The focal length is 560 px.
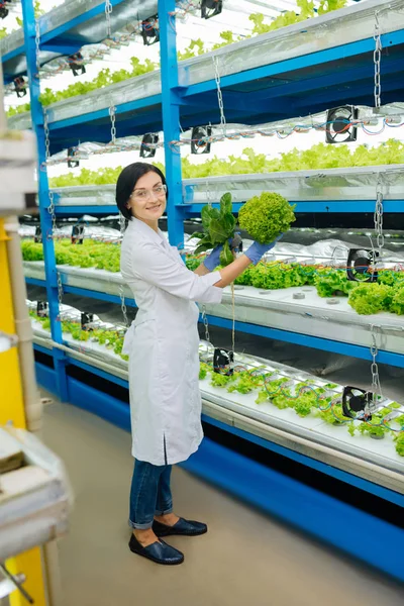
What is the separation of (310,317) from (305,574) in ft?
4.00

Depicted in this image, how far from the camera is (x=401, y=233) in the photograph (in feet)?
10.8

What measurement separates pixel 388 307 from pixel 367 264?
23cm

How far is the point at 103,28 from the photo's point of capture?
14.3ft

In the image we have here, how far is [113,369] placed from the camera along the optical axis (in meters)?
4.18

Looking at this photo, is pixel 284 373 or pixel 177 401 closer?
pixel 177 401

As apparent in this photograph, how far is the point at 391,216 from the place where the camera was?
11.8 feet

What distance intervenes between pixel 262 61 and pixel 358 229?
1.18 meters

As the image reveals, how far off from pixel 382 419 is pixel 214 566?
3.53 feet

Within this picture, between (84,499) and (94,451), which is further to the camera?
(94,451)

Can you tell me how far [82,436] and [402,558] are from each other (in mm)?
2473

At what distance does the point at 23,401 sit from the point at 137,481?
1594mm

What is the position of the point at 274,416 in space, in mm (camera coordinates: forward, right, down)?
(3025, 389, 611)

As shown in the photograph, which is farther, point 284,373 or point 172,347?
point 284,373

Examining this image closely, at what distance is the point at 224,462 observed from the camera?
339cm

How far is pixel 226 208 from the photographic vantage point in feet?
8.96

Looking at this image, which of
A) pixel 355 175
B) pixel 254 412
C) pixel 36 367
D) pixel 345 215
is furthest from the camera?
pixel 36 367

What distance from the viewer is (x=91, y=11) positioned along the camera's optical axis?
13.0 ft

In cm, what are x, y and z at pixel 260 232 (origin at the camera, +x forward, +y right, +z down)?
(246, 25, -31)

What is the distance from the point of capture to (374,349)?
258 centimetres

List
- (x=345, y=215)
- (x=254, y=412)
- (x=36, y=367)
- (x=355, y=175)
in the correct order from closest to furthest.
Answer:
(x=355, y=175) < (x=254, y=412) < (x=345, y=215) < (x=36, y=367)

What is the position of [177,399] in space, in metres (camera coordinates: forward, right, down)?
(2.64, -0.12, 0.45)

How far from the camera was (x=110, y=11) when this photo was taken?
3.71 m
